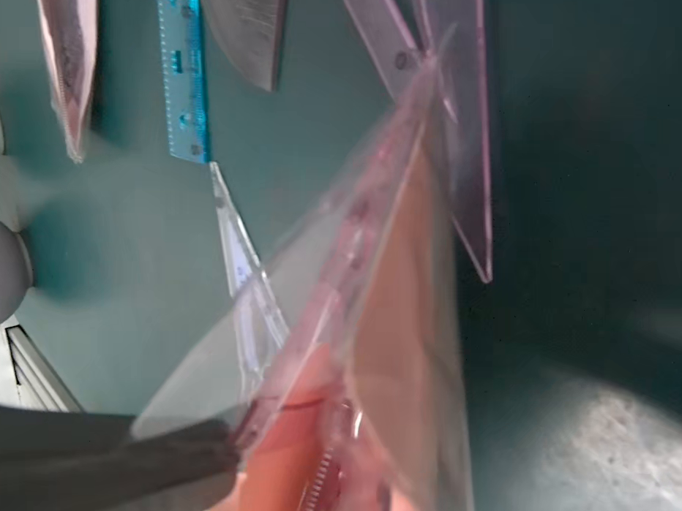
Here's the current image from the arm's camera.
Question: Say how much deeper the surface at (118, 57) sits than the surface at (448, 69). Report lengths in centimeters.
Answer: 13.8

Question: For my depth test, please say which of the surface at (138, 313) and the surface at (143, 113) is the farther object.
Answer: surface at (138, 313)

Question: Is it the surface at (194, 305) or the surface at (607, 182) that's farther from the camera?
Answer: surface at (194, 305)

